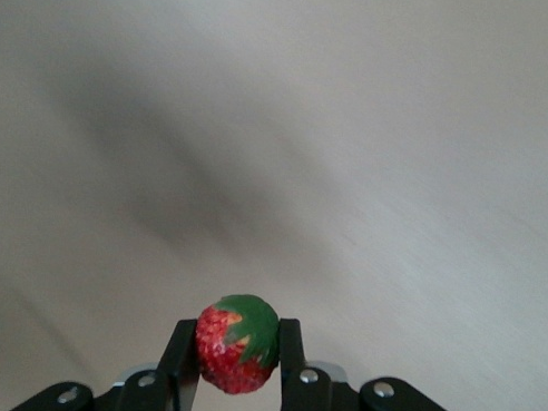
Need depth of pixel x=135, y=342 from the camera. I need it in mm. Tell me briefly.
=> Approximately 252 millimeters.
Work out how far pixel x=43, y=261 is from pixel x=214, y=149. I need it in mm. Tell me briefly.
=> Around 122 millimeters.
Let me know the depth of pixel x=43, y=261. I need it in mm. Tell me briefly.
=> Approximately 253 millimeters.
Tell me the distance from the camera to pixel x=6, y=331. I need it in mm. Tell me briefly.
=> About 257 millimeters.
